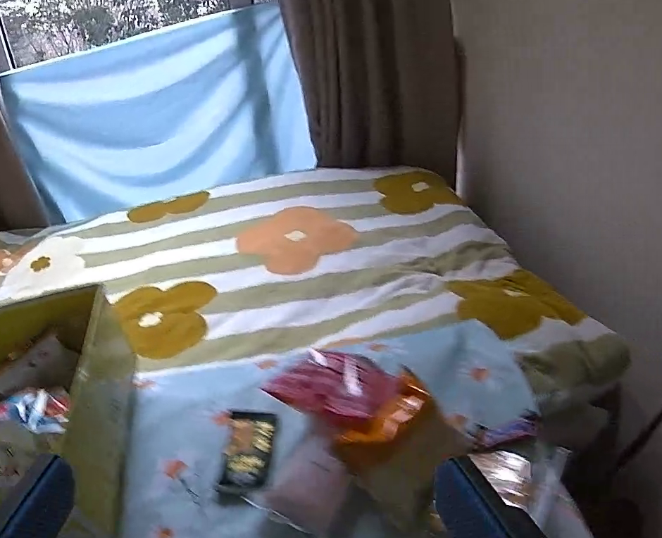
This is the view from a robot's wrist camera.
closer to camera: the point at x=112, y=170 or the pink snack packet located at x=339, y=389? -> the pink snack packet located at x=339, y=389
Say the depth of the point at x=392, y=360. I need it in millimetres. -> 488 millimeters
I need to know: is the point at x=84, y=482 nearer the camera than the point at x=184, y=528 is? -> yep
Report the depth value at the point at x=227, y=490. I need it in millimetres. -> 348 millimeters
